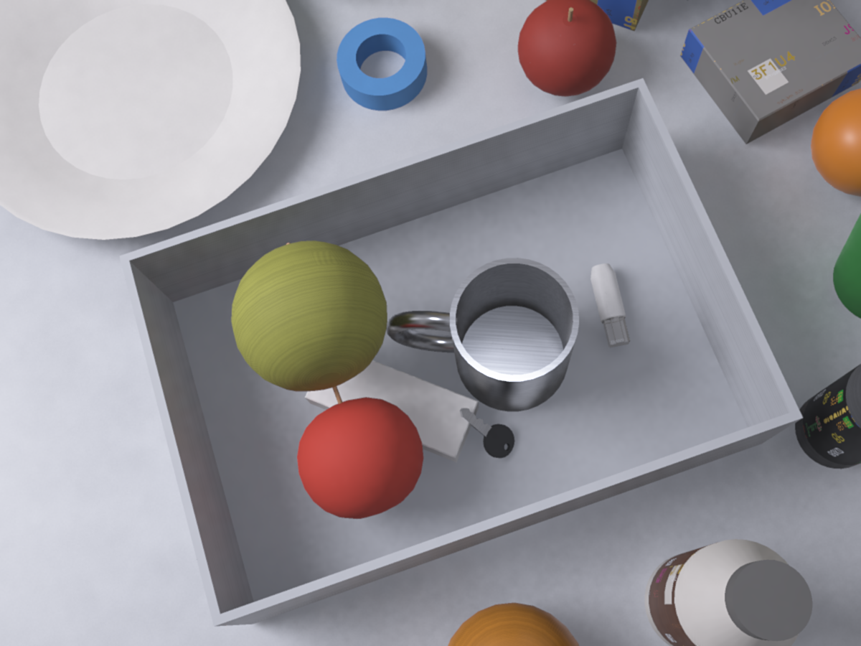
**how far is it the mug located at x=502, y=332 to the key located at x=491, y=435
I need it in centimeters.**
about 6.2 cm

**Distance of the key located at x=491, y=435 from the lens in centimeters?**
about 52.8 cm

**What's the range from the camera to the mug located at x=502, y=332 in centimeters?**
about 55.2 cm

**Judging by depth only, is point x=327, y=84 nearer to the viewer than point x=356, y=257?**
nope

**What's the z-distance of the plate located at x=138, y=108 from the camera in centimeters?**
about 61.6 cm

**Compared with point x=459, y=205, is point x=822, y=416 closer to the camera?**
yep

